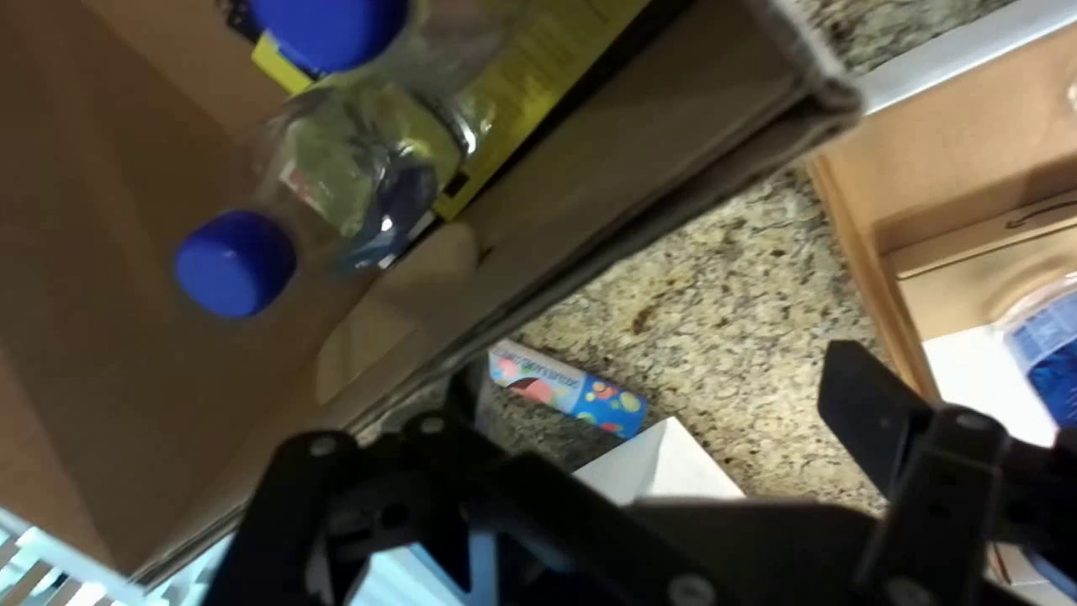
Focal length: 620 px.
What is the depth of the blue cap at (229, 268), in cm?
18.6
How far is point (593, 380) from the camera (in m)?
0.467
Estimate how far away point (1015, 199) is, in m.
0.338
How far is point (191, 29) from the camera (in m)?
0.363
